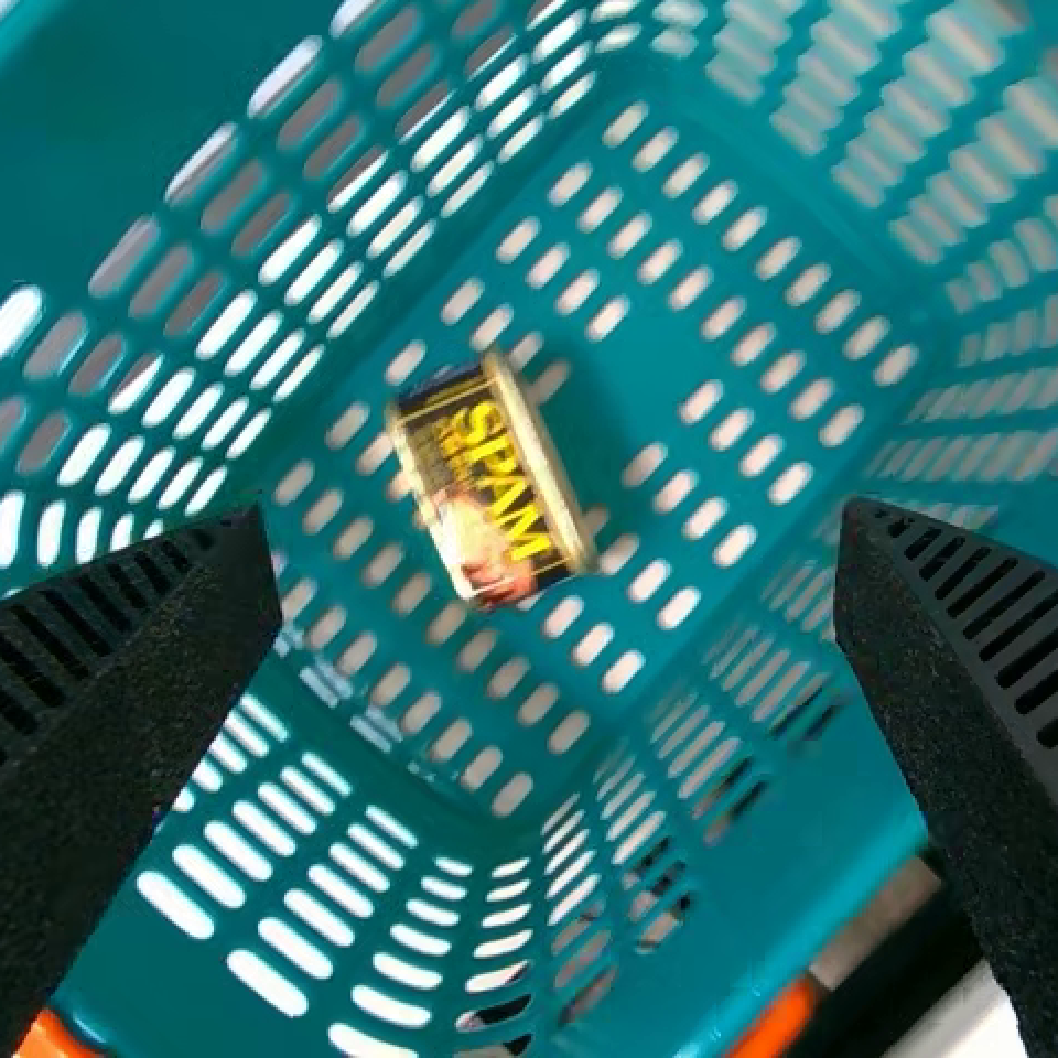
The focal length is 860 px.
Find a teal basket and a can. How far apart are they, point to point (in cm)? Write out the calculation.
Teal basket: at (768, 662), depth ≈ 30.3 cm
Can: at (494, 477), depth ≈ 32.7 cm
Gap across the image ≈ 11.9 cm
Depth gap = 32.7 - 30.3 = 2.4 cm
Distance = sqrt(gap across the image^2 + depth gap^2) = sqrt(11.9^2 + 2.4^2) = 12.1 cm
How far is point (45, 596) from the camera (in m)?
0.10
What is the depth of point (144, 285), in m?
0.25
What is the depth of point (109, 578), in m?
0.10
